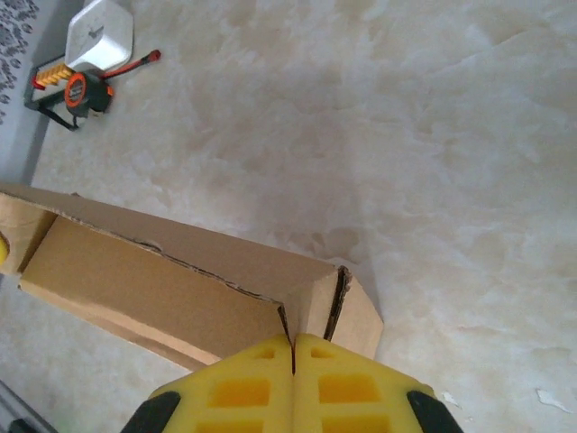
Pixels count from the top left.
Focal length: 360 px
How far must the jaws travel forward to reach the level of the box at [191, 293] in cm? Roughly is fine. Number only. 4
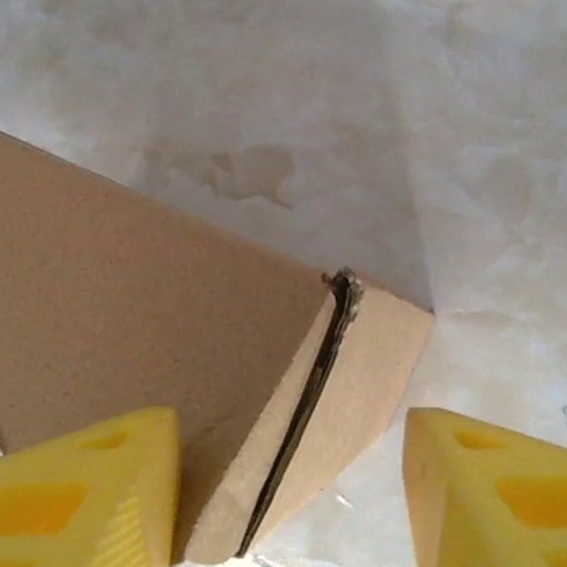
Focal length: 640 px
How far must the jaws travel forward to reach the level of the box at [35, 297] in cm? Roughly is fine. Number only. 3
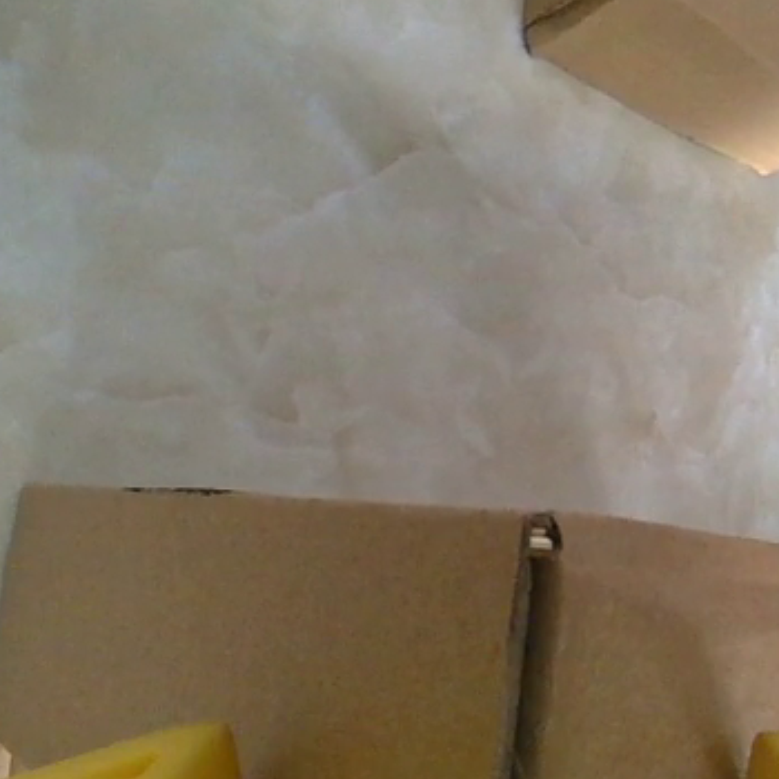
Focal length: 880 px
How far must the jaws travel forward to reach the level of the box at [735, 27] in cm? Roughly is fine. Number only. 24
